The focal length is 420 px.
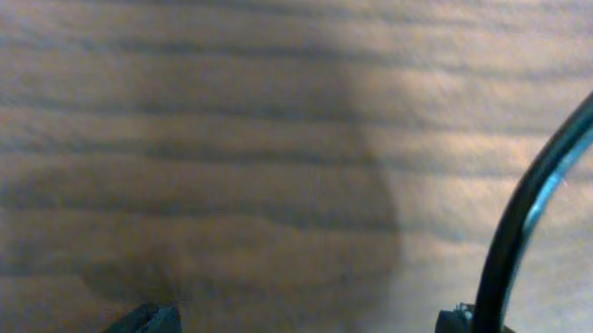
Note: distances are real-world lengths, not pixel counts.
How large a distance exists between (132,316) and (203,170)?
38mm

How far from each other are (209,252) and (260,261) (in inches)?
0.52

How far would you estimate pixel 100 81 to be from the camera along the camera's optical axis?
0.10 meters

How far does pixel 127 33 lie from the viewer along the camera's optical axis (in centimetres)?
10.3

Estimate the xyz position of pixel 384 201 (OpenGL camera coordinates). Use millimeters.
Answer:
(26, -10, -119)

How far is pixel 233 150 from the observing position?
108 millimetres

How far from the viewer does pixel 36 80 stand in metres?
0.10

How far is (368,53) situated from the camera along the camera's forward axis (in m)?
0.12

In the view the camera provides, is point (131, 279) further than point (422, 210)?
No

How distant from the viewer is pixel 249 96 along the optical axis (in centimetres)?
11.0

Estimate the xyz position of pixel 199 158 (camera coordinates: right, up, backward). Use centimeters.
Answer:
(-2.4, 0.2, -10.6)

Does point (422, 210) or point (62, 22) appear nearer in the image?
point (62, 22)

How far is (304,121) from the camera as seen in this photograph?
11.4 cm

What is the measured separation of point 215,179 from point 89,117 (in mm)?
33

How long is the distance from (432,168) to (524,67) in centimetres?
5.1

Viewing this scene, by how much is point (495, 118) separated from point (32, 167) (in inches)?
5.11

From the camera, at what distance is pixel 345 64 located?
0.391 ft

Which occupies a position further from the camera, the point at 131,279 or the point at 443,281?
the point at 443,281

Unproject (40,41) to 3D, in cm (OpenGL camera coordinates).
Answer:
(-5.9, 2.9, -9.8)

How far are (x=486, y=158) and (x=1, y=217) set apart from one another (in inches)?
5.17

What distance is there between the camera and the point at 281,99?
11.3 centimetres
